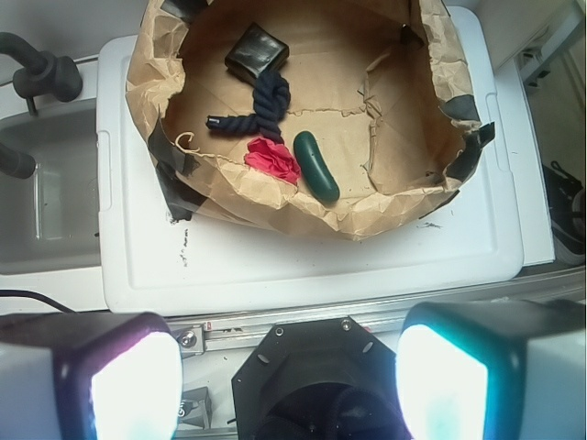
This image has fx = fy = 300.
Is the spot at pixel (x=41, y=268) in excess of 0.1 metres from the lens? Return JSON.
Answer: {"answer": true}
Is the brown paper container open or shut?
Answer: The brown paper container is open.
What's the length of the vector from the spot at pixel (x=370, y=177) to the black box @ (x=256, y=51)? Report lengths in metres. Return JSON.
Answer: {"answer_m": 0.159}
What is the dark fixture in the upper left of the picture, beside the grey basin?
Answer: It is a faucet.
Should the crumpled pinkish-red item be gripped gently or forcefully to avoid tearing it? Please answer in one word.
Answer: Gently.
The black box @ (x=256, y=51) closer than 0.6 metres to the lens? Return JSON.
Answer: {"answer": true}
